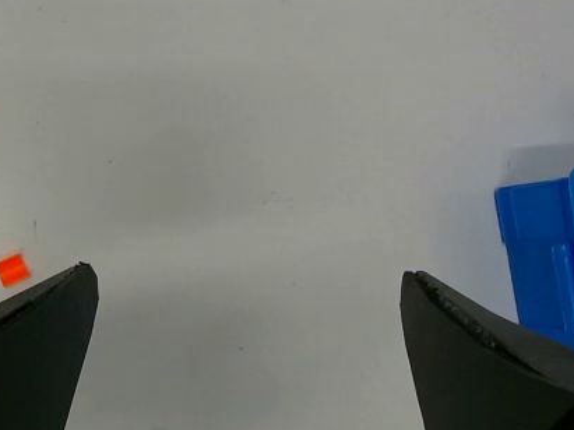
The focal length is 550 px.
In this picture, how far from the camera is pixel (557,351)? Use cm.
About 9.2 centimetres.

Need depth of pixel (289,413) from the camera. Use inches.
About 16.0 inches.

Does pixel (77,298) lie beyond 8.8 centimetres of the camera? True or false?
True.

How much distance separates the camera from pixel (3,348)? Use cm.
About 9.7 centimetres.

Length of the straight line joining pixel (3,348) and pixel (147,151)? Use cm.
About 29.2 centimetres.

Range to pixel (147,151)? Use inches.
About 14.9 inches.

